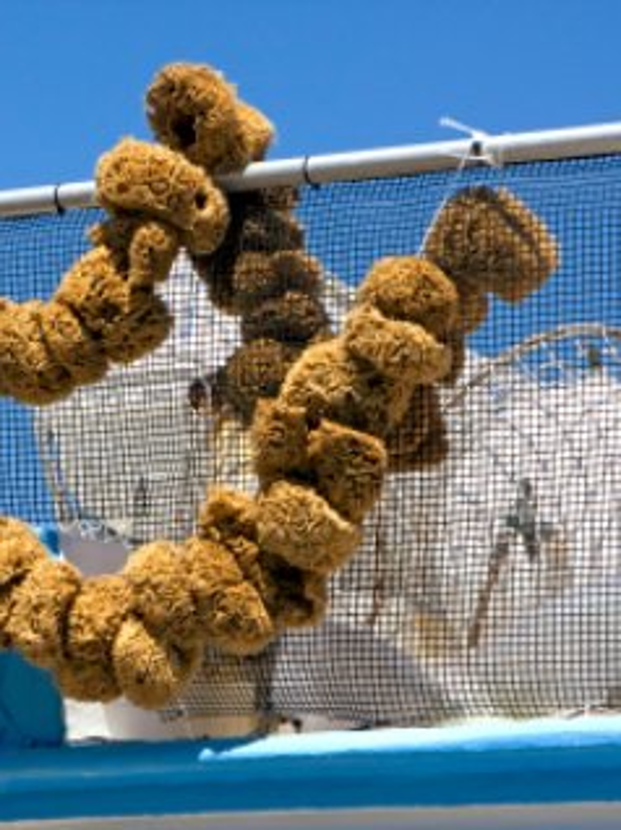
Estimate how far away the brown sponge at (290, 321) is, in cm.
546.1
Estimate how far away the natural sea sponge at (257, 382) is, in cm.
544.1
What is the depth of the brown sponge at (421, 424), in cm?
539.5
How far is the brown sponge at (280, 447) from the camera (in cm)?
518.4
